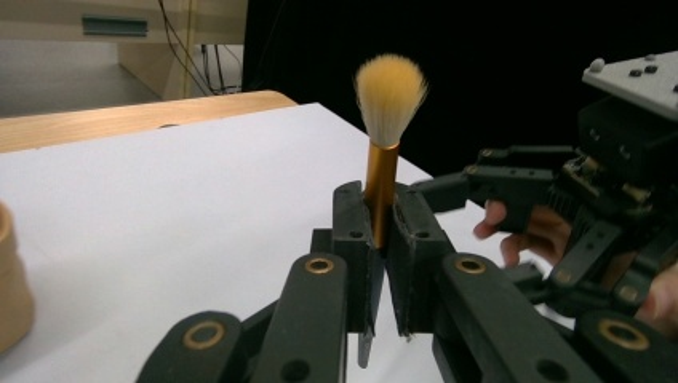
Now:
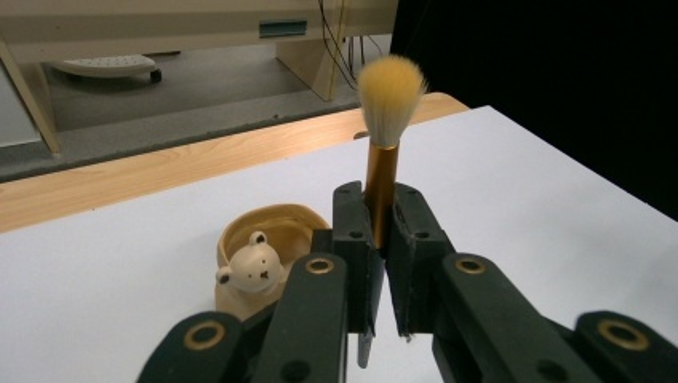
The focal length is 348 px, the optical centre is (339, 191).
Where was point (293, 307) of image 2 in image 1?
on the gripper
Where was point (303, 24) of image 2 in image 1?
[141, 24]
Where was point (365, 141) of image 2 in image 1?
[165, 131]
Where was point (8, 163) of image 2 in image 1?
out of view
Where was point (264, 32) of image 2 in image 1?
[89, 28]
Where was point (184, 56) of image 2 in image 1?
out of view
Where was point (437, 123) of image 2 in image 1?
[259, 116]
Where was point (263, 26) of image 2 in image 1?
[86, 20]
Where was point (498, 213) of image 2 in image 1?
[309, 200]
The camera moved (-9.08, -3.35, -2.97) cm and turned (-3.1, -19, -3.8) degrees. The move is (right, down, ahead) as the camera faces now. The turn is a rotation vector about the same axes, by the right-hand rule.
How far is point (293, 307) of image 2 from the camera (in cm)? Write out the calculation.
Match in image 1: it moves with the camera, so can't triangulate
Depth ~ 6.0 cm
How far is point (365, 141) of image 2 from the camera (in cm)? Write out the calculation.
Match in image 1: (165, 131)
Lens distortion: small
With the camera's turn undone = (165, 131) rotated by (3.1, 19, 3.8) degrees = (296, 111)
Disparity in x = 296 - 365 = -69 px
Pixels from centre = 296 - 339 = -43 px
Depth = (focal length * move right - pixels from centre * move ahead) / disparity = (348 * (-9.08) - (-43) * (-2.97)) / (-69) = (-3159.84 - 127.71) / (-69) = -3287.55 / (-69) = 47.6 cm
